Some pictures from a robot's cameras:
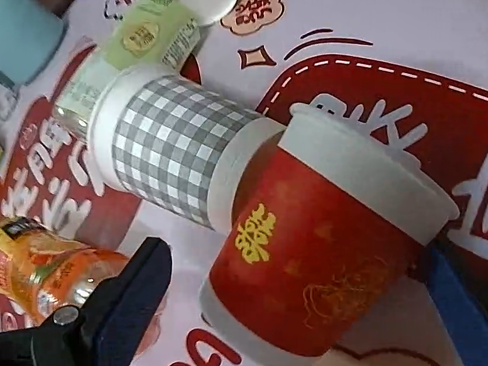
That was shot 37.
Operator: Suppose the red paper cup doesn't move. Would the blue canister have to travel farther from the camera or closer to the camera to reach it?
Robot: closer
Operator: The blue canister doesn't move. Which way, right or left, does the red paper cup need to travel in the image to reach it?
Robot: left
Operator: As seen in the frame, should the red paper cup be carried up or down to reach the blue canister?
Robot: up
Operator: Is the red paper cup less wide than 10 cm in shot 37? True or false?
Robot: True.
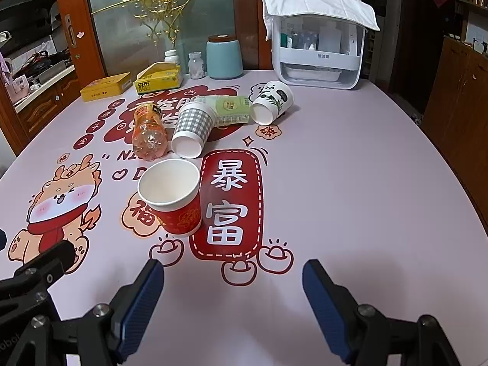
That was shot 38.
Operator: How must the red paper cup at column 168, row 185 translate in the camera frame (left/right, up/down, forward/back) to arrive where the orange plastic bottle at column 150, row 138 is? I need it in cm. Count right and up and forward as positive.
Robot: [-6.5, 8.7, 9.9]
